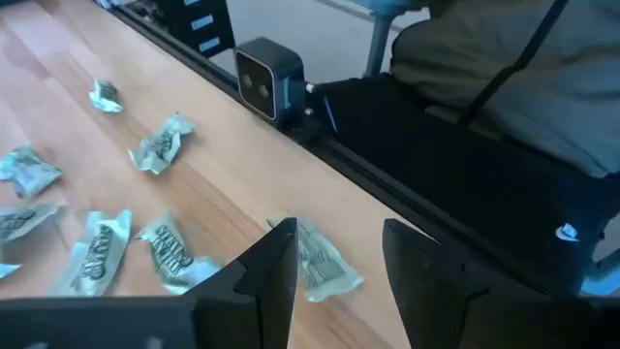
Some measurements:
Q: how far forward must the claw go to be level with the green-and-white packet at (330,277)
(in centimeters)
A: Around 3.8 centimeters
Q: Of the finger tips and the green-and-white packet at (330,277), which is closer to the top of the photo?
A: The finger tips
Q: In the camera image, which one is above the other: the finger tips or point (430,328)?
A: The finger tips
